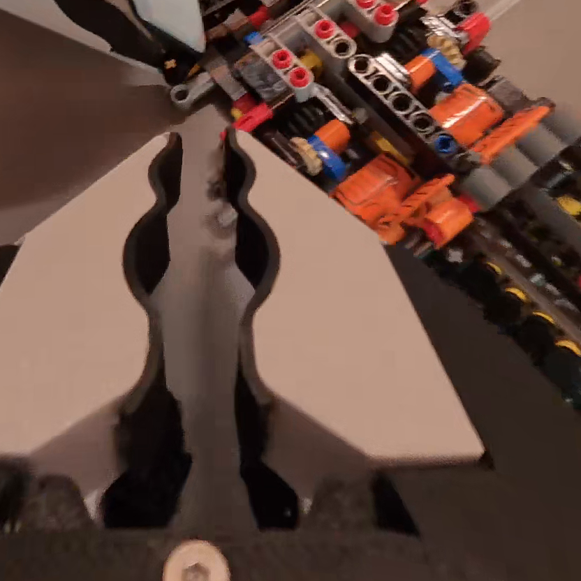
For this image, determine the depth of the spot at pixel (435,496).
7 centimeters
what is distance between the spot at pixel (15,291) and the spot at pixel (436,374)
6 centimeters
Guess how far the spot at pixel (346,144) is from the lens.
17 centimeters
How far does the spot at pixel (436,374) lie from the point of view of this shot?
8 centimeters
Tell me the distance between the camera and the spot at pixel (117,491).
16 centimeters
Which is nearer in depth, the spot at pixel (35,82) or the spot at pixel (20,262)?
The spot at pixel (20,262)
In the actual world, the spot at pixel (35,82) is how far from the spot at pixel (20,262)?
13 centimeters
